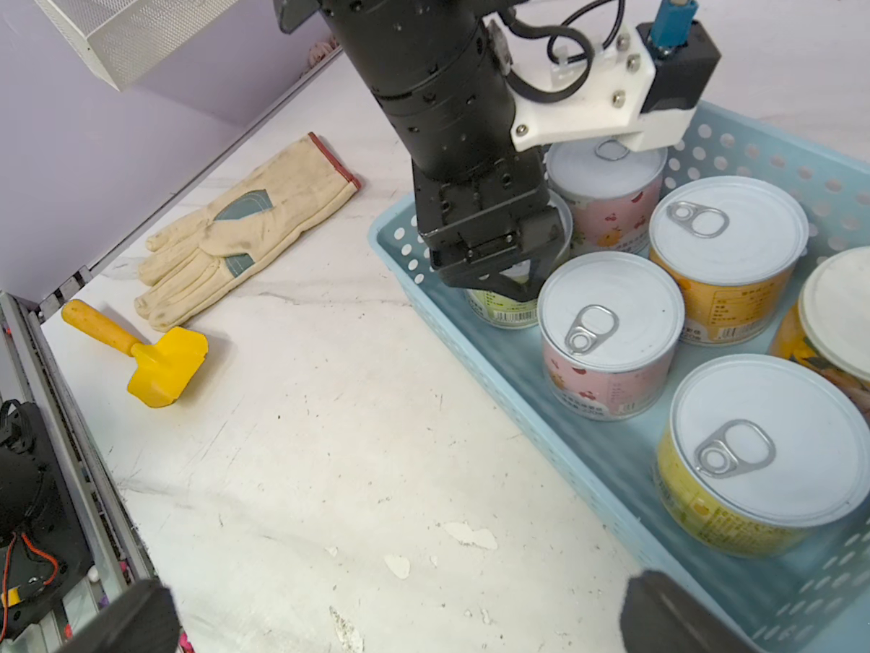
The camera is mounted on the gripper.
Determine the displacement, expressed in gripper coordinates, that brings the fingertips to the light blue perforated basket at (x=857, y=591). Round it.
In the end effector's own frame, reaching the light blue perforated basket at (x=857, y=591) takes a move of 0.16 m to the right, 0.07 m down and 0.05 m forward.
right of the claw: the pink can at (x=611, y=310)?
yes
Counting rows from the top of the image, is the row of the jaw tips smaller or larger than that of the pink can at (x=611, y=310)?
The row number is larger for the jaw tips.
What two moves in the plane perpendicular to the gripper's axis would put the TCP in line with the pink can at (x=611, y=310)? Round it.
To line the gripper up with the pink can at (x=611, y=310) in its own frame, it should move 0.12 m to the right and 0.03 m down.
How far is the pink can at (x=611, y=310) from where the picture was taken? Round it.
About 0.27 m from the camera.
